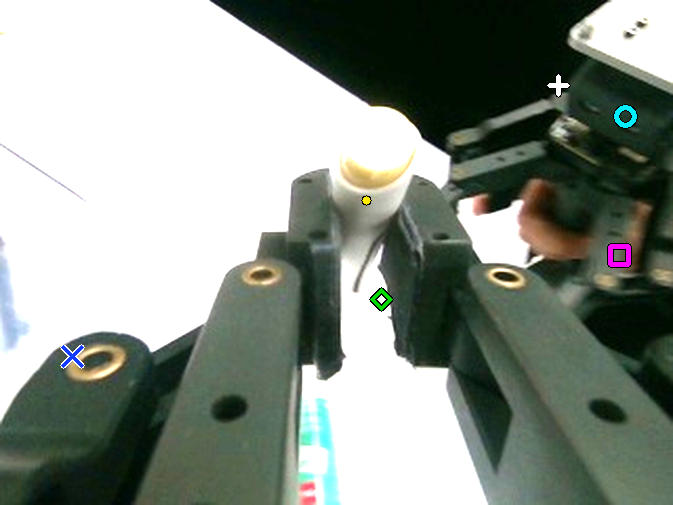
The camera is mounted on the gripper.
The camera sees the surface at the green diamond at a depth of 36 cm.
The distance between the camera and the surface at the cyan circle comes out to 20 cm.
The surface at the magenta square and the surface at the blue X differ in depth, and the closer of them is the surface at the blue X.
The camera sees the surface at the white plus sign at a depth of 67 cm.
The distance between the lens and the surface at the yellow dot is 9 cm.
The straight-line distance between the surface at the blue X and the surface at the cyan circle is 23 cm.
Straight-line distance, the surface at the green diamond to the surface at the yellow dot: 27 cm.
